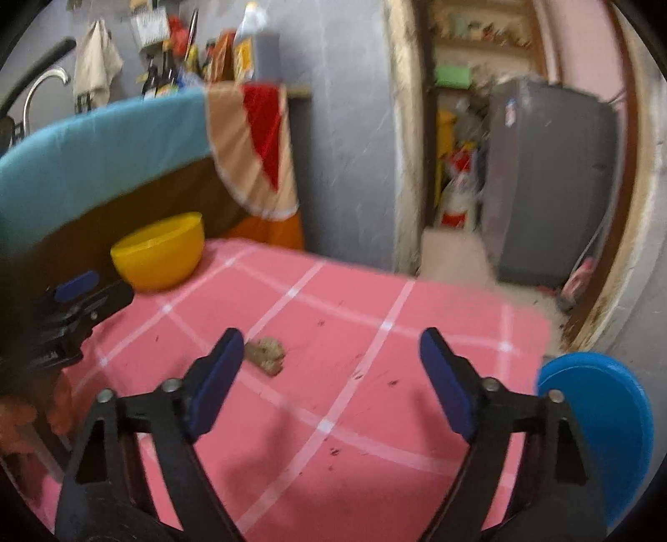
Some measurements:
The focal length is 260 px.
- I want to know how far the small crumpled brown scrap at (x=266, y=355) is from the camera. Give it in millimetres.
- I'd say 193 millimetres.
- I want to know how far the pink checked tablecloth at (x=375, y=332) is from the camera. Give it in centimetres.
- The camera is 21.2 centimetres from the pink checked tablecloth at (x=375, y=332).
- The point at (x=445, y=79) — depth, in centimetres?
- I'd estimate 111.9 centimetres.
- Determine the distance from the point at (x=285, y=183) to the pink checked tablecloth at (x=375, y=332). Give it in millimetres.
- Looks like 394 millimetres.
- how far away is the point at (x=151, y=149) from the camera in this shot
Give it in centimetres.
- It's about 25.8 centimetres away.
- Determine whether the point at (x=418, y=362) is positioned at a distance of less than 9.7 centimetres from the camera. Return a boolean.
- False
